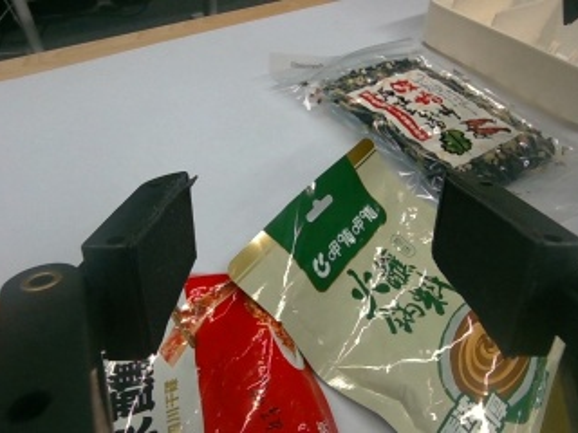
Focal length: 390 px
[request] Tell me: point (383, 276) or point (333, 405), which is nearer the camera?
[reply] point (333, 405)
[request] between point (152, 130) and point (423, 298) which is further from camera
[reply] point (152, 130)
[request] Is point (569, 188) at less than 22 in from the camera? Yes or no?
[reply] yes
[request] How much more distant from the viewpoint is point (504, 83) than point (69, 258)? (in inches)
[reply] 6.9
[request] Point (383, 276) and point (569, 188): distance? (in inches)
[reply] 7.1
[request] How far is point (423, 298) from point (333, 405)? (in inches)
[reply] 3.0
